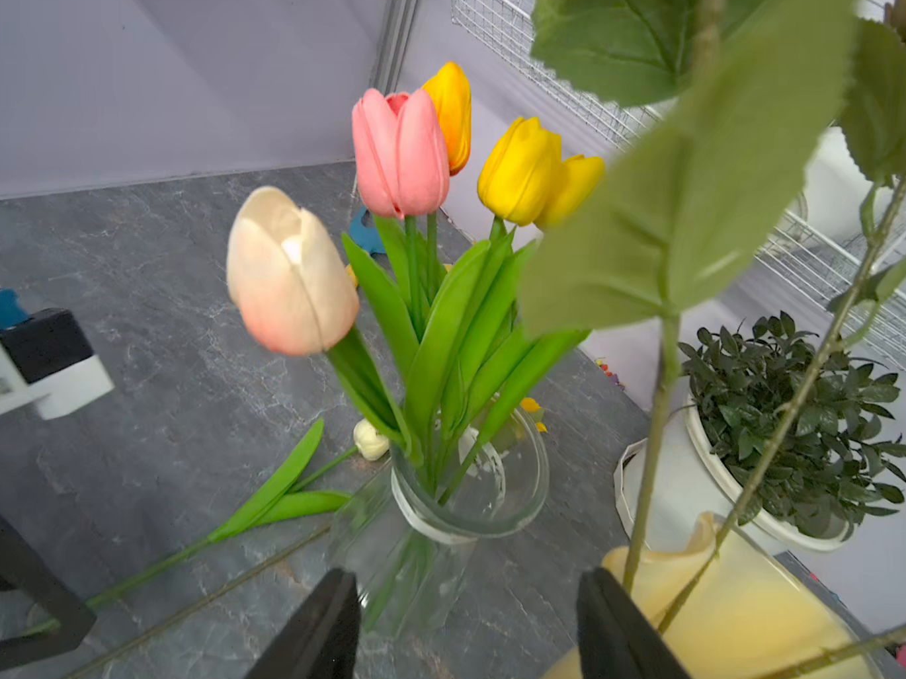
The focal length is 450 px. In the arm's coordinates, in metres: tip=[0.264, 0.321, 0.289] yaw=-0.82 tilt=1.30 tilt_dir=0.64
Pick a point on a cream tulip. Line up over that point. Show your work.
Cream tulip: at (289, 274)
Spot straight below the gripper: below the picture
Gap right in the picture ≈ -0.058 m
Gap up in the picture ≈ 0.067 m
Picture right, in the arm's axes = (cos(yaw), sin(yaw)) = (cos(-0.82), sin(-0.82)) = (0.682, -0.731)
Picture up, in the arm's axes = (-sin(yaw), cos(yaw)) = (0.731, 0.682)
Move = gap right × picture right + gap up × picture up = -0.058 × (0.682, -0.731) + 0.067 × (0.731, 0.682) = (0.009, 0.088) m
Goal = tip + move = (0.264, 0.321) + (0.009, 0.088) = (0.273, 0.409) m
Distance to move = √(0.009² + 0.088²) = 0.088 m
Lined up to begin with (within 0.02 m)? 0.088 ≥ 0.02, so no
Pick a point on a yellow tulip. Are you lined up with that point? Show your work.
Yellow tulip: at (519, 172)
Spot straight below the gripper: below the picture
Gap right in the picture ≈ 0.016 m
Gap up in the picture ≈ 0.168 m
Picture right, in the arm's axes = (cos(yaw), sin(yaw)) = (cos(-0.82), sin(-0.82)) = (0.682, -0.731)
Picture up, in the arm's axes = (-sin(yaw), cos(yaw)) = (0.731, 0.682)
Move = gap right × picture right + gap up × picture up = 0.016 × (0.682, -0.731) + 0.168 × (0.731, 0.682) = (0.134, 0.103) m
Goal = tip + move = (0.264, 0.321) + (0.134, 0.103) = (0.398, 0.424) m
Distance to move = √(0.134² + 0.103²) = 0.169 m
Lined up (within 0.02 m)? 0.169 ≥ 0.02, so no
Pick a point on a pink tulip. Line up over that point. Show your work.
Pink tulip: at (400, 154)
Spot straight below the gripper: below the picture
Gap right in the picture ≈ -0.038 m
Gap up in the picture ≈ 0.123 m
Picture right, in the arm's axes = (cos(yaw), sin(yaw)) = (cos(-0.82), sin(-0.82)) = (0.682, -0.731)
Picture up, in the arm's axes = (-sin(yaw), cos(yaw)) = (0.731, 0.682)
Move = gap right × picture right + gap up × picture up = -0.038 × (0.682, -0.731) + 0.123 × (0.731, 0.682) = (0.064, 0.112) m
Goal = tip + move = (0.264, 0.321) + (0.064, 0.112) = (0.328, 0.433) m
Distance to move = √(0.064² + 0.112²) = 0.129 m
Lined up to begin with (within 0.02 m)? 0.129 ≥ 0.02, so no
